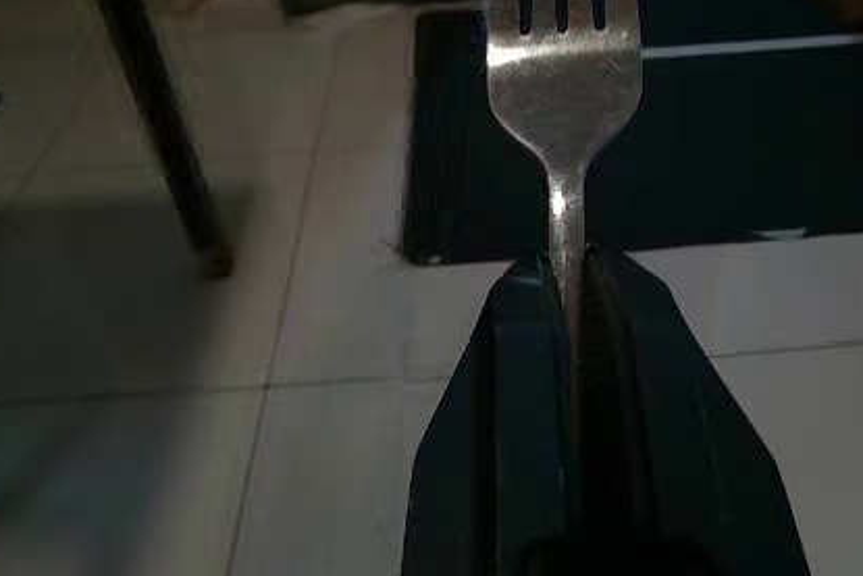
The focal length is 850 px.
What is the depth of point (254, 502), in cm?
93.2
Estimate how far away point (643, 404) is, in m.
0.075
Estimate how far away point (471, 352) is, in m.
0.088
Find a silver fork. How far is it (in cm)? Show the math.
Position in the image: (564, 88)
Opposite edges: (490, 84), (642, 76)
Span in pixels = sqrt((642 - 490)^2 + (84 - 76)^2) = 152 px
Actual span: about 2.2 cm
Distance = focal length * actual span / span in pixels = 850 * 2.2 / 152 = 12.3 cm
